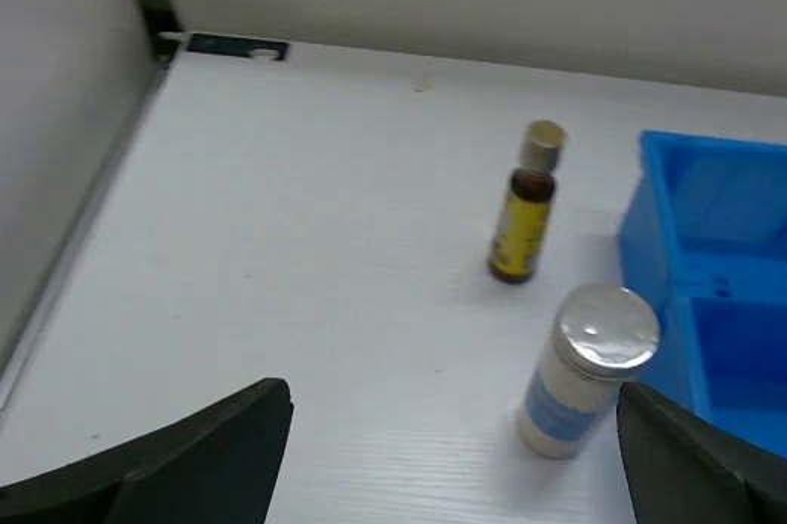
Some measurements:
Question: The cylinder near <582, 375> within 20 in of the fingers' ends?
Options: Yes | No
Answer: Yes

